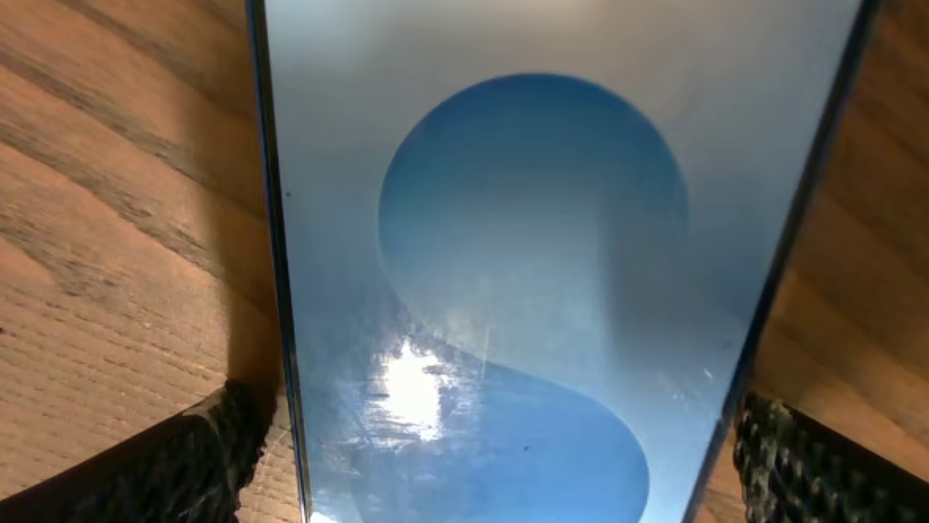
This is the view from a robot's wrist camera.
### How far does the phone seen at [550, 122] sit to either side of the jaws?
Right by 8 mm.

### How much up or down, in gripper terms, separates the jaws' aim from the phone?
Up by 56 mm.

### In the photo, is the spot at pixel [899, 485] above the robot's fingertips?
No.

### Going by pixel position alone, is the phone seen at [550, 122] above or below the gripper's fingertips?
Above.

